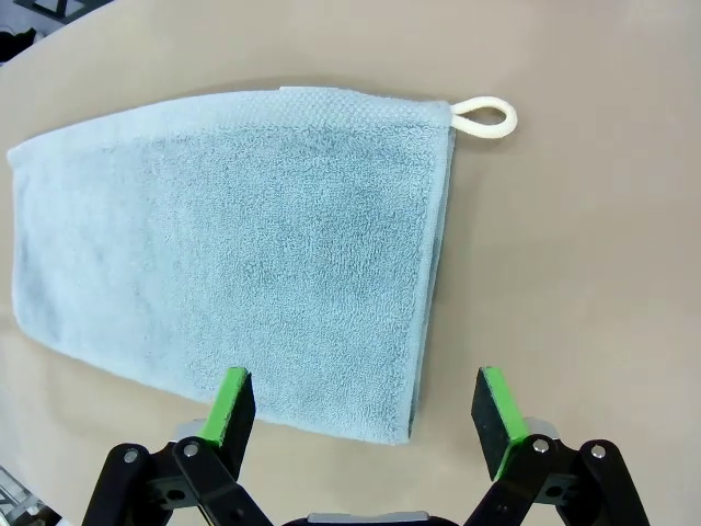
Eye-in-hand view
Q1. If you measured straight from the spot at pixel 586,385 to the spot at pixel 266,453 with a ruler, what would you get, in cm? Roughly is fine. Digits only.
A1. 20

Q2. which is deeper the spot at pixel 65,75 or the spot at pixel 575,103
A2. spot at pixel 65,75

Q3. The spot at pixel 388,255 vs the spot at pixel 266,453: is the first one nearer the camera?
A3. Yes.

Q4. Work out how far the spot at pixel 173,326 is from the camera's viewpoint. Report lengths in cm. Roughly is fine. Digits only.
A4. 23

Q5. Let me know the depth of the spot at pixel 161,223. Report lengths in cm. Roughly is fine. Digits only.
A5. 22

Q6. how far away is the spot at pixel 586,385 from the camera in this shot
Report lengths in cm. Roughly is fine. Digits only.
A6. 18

Q7. Determine the distance from the spot at pixel 575,103 to the spot at pixel 65,75. Report lengths in cm. Roughly is fine. Digits only.
A7. 34

Q8. What's the spatial distance between the spot at pixel 173,326 and the spot at pixel 388,255, in cm? Roughly is fine. Digits only.
A8. 14

